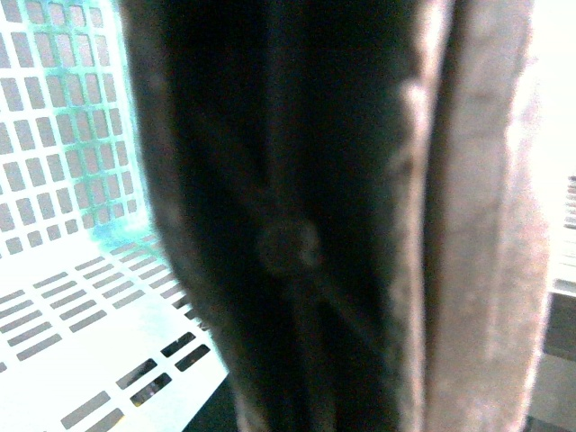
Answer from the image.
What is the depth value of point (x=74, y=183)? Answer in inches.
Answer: about 10.6 inches
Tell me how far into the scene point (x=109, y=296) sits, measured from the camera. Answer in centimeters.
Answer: about 24.7 centimeters
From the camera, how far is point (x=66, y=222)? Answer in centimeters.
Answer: about 27.5 centimeters
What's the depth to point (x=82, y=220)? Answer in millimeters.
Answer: about 282 millimeters
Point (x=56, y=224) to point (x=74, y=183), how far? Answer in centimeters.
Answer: about 3.4 centimeters
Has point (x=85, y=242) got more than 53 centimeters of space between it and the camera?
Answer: no
